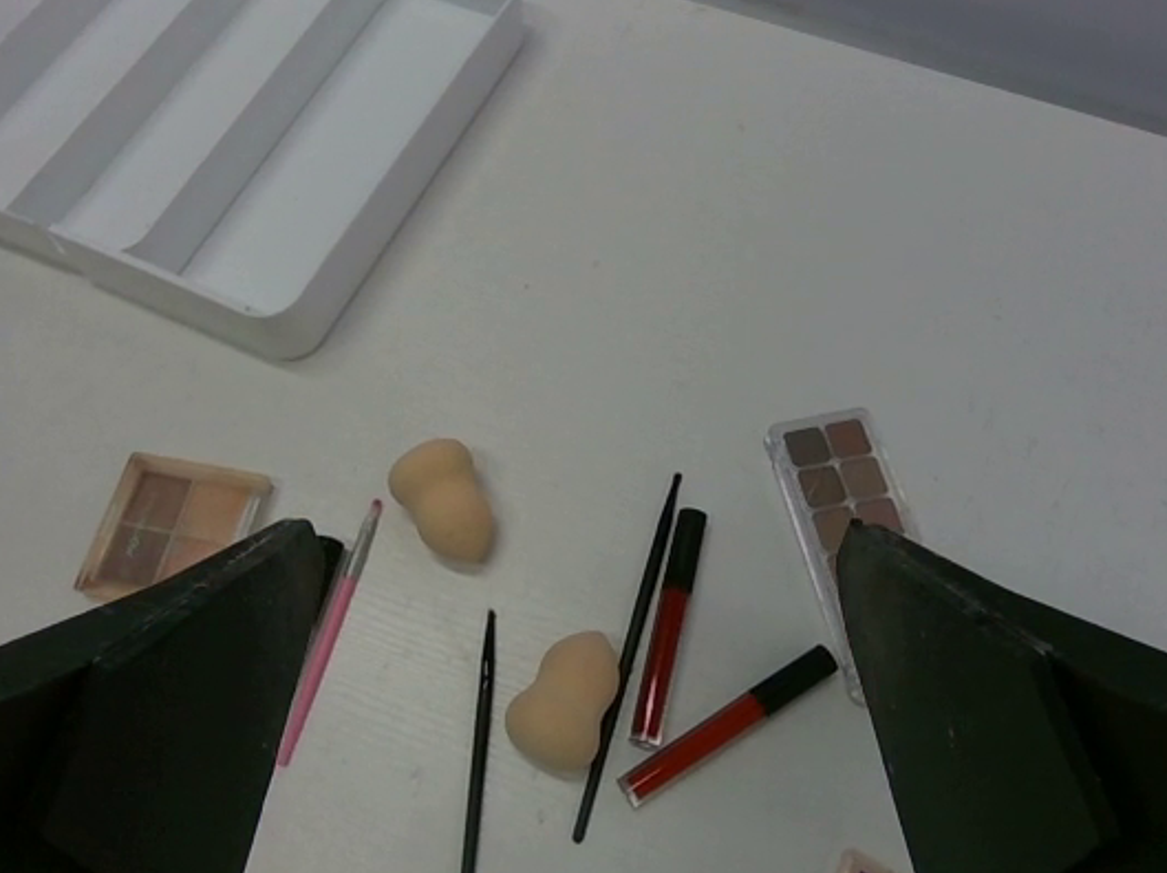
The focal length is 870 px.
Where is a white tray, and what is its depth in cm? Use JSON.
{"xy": [175, 100], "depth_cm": 50.2}
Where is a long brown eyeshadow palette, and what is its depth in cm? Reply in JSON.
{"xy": [832, 466], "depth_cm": 40.8}
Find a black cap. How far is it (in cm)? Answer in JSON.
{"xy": [680, 574], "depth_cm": 37.5}
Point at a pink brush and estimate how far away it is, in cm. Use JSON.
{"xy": [351, 569], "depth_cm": 38.3}
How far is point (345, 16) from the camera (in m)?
0.511
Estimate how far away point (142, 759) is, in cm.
9.1
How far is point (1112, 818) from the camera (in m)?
0.072
